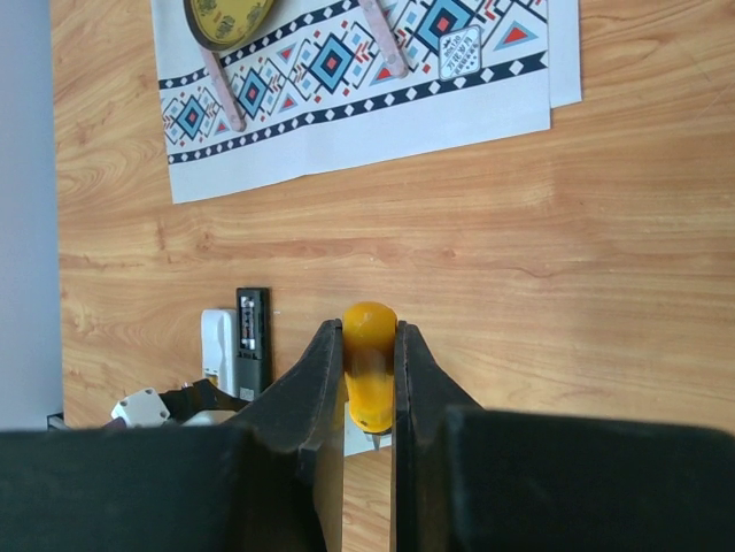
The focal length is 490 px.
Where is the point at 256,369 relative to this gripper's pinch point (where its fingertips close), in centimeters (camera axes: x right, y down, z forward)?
(-8.9, 6.3, 27.6)

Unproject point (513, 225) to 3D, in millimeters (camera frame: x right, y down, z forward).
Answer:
(85, -29, 287)

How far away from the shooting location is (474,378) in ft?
1.01

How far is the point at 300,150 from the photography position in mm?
390

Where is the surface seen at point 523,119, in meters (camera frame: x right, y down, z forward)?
(0.088, -0.089, 0.278)

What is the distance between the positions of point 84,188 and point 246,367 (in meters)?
0.43

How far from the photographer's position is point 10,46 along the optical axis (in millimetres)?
738

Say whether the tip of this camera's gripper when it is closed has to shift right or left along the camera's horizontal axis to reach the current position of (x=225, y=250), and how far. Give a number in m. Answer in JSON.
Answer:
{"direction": "left", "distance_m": 0.129}

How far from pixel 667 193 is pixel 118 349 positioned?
0.62 metres

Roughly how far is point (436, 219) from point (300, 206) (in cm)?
13.1

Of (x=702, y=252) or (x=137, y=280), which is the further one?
(x=137, y=280)

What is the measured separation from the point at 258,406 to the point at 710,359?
230 mm

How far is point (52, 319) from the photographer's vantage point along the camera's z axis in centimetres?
79.4

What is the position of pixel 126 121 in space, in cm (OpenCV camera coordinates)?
(-29.1, -18.7, 59.2)

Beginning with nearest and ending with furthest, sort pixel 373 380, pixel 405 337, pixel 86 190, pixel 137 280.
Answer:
1. pixel 405 337
2. pixel 373 380
3. pixel 137 280
4. pixel 86 190

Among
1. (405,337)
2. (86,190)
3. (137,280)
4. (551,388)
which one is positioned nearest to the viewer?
(405,337)

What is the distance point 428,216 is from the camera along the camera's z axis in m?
0.32

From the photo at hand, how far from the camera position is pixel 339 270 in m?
0.38

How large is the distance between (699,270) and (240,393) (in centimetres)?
35.7

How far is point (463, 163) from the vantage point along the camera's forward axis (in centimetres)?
30.6

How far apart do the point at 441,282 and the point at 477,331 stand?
39 mm

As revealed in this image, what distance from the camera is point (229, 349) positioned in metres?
0.45

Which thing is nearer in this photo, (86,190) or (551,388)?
(551,388)

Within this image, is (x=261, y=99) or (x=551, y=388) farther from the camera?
(x=261, y=99)

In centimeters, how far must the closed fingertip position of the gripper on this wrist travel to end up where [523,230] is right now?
17.0

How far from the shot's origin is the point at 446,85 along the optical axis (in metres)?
0.31

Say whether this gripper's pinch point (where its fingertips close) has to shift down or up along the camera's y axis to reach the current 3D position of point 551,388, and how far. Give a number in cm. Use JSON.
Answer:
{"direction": "down", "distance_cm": 4.6}
